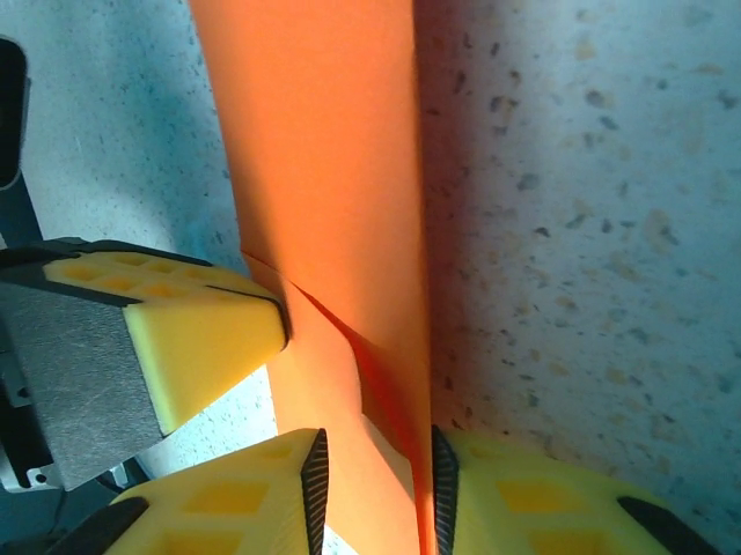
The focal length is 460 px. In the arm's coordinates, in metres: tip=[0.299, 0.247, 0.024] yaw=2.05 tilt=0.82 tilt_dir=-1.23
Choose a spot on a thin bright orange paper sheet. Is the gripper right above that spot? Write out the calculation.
Thin bright orange paper sheet: at (315, 78)
Going straight down, the gripper lands at: (421, 422)
Gap right in the picture ≈ -0.030 m
Gap up in the picture ≈ 0.072 m
Picture right, in the arm's axes = (cos(yaw), sin(yaw)) = (cos(2.05), sin(2.05)) = (-0.461, 0.887)
Picture up, in the arm's axes = (-sin(yaw), cos(yaw)) = (-0.887, -0.461)
Move = gap right · picture right + gap up · picture up = -0.030 · (-0.461, 0.887) + 0.072 · (-0.887, -0.461) = (-0.050, -0.060) m
New position = tip + move = (0.299, 0.247) + (-0.050, -0.060) = (0.249, 0.187) m
Distance to move = √((-0.050)² + (-0.060)²) = 0.078 m
Lined up (within 0.02 m)? 0.078 ≥ 0.02, so no
